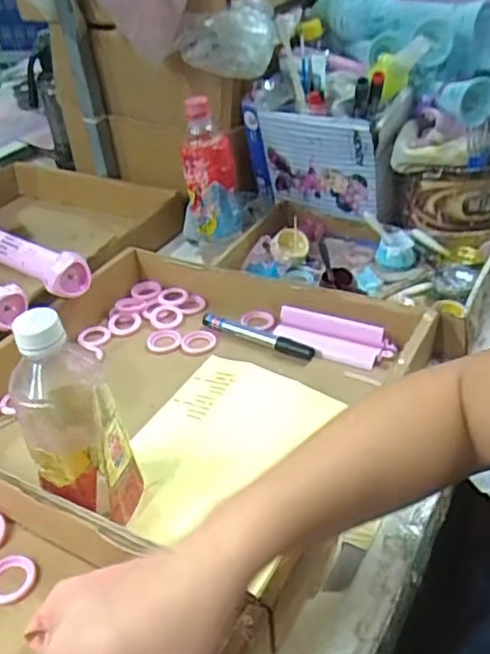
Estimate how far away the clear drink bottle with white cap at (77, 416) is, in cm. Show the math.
Edges: (34, 307), (115, 523)
True size ≈ 16.8 cm
Size in the image = √((115 − 34)² + (523 − 307)²) = 231 px
Focal length ≈ 630 px
Depth = focal length × true size ÷ size in the image = 630 × 16.8 ÷ 231 = 45.8 cm
